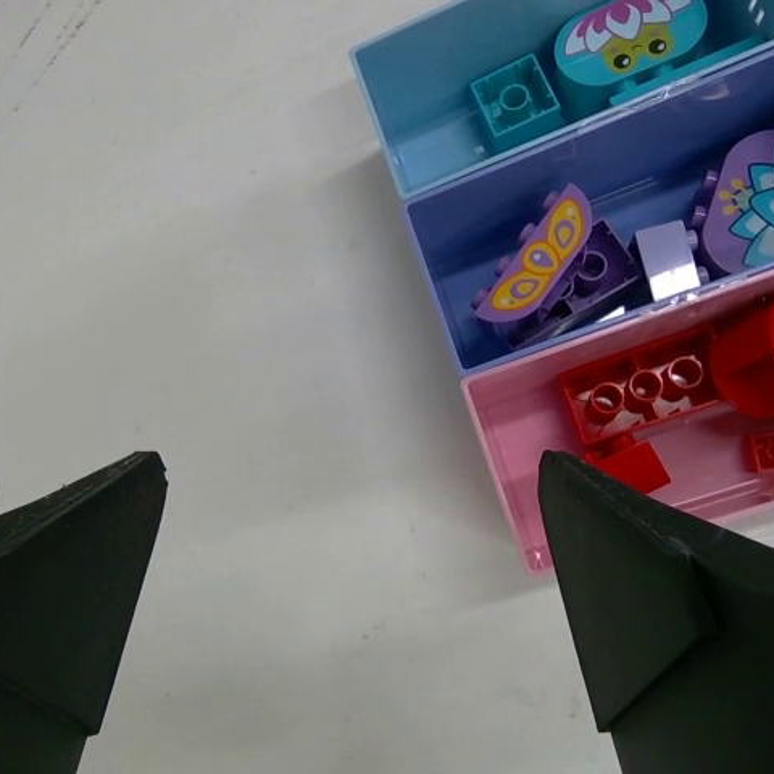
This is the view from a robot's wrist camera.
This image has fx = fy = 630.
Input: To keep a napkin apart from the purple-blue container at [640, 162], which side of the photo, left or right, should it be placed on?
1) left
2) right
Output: 1
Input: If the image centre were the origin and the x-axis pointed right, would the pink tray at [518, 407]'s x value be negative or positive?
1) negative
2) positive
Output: 2
